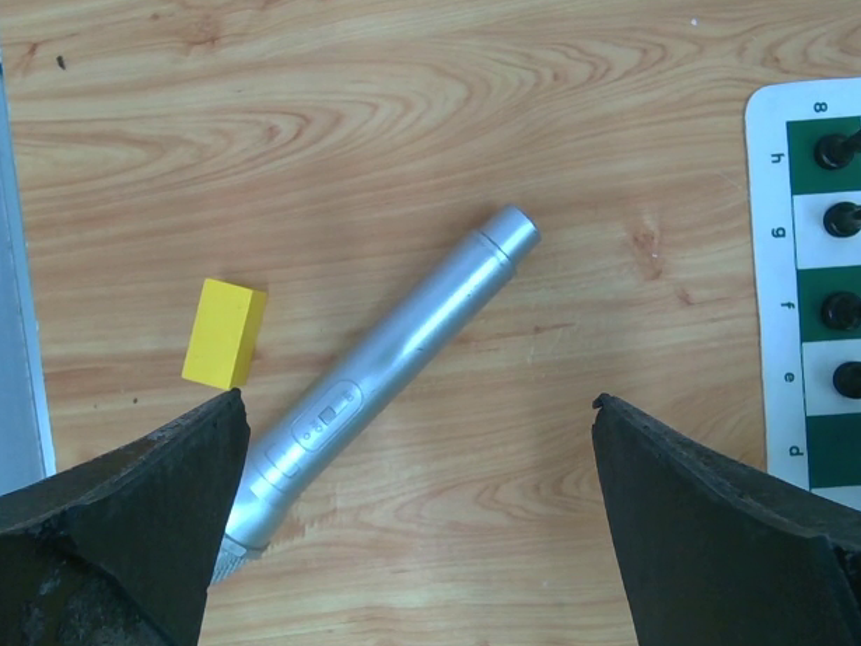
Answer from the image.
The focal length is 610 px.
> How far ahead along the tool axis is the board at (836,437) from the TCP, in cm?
7.0 cm
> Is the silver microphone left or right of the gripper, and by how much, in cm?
Left by 3.1 cm
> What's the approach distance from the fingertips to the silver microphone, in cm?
7.6 cm
